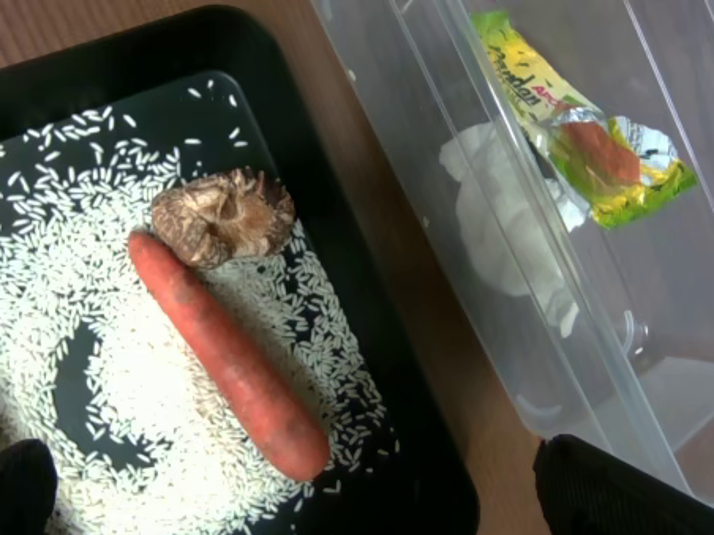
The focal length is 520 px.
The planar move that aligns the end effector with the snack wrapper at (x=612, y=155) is 0.143 m to the right and 0.024 m up.
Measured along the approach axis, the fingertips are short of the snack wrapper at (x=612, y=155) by 0.163 m.
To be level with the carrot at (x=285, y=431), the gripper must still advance 0.102 m.
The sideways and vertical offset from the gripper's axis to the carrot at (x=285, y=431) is 0.005 m to the left and 0.083 m down.
